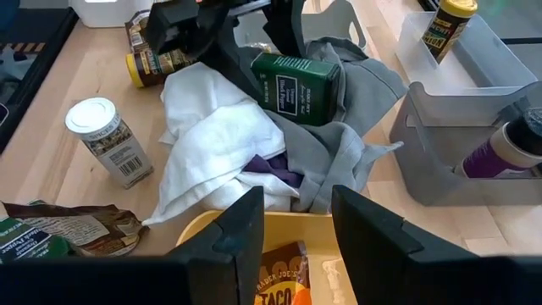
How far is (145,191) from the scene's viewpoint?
336 millimetres

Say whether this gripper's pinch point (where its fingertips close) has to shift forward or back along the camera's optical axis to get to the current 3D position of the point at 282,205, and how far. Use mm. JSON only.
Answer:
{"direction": "forward", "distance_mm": 129}

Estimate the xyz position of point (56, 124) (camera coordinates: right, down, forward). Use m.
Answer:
(-0.305, -0.040, 0.390)

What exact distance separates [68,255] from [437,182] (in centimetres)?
38.5

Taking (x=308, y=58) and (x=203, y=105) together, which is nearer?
(x=203, y=105)

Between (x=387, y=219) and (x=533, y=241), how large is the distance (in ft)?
1.239

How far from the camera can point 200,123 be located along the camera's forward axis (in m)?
0.237

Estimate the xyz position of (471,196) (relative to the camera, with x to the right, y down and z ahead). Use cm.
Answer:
(22.8, 5.0, 30.8)

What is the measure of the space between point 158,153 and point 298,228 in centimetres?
21.7

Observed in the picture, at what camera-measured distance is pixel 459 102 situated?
373 millimetres

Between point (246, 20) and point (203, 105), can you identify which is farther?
point (246, 20)

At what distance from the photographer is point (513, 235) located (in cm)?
32.0

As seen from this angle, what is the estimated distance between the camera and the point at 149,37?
0.221 m

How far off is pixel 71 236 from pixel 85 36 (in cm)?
42.5

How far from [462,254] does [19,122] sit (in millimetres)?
523

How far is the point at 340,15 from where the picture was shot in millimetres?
460

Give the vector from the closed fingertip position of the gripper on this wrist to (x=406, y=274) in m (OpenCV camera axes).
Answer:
(0.018, 0.007, -0.052)

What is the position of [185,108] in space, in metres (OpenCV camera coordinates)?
(-0.079, -0.041, 0.256)

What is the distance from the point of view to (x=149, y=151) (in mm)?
369

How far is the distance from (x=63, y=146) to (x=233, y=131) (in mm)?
281

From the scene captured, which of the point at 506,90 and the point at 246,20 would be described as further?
the point at 246,20

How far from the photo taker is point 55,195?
329 millimetres

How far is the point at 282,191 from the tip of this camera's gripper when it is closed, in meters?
0.123

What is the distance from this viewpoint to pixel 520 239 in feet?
1.044

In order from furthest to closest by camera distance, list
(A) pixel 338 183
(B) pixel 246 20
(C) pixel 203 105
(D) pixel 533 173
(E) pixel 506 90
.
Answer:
(B) pixel 246 20 → (E) pixel 506 90 → (D) pixel 533 173 → (C) pixel 203 105 → (A) pixel 338 183

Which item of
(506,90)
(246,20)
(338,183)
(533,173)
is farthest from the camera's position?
(246,20)

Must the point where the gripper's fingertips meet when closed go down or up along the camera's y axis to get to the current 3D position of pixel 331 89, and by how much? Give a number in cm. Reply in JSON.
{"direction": "up", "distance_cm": 7.4}
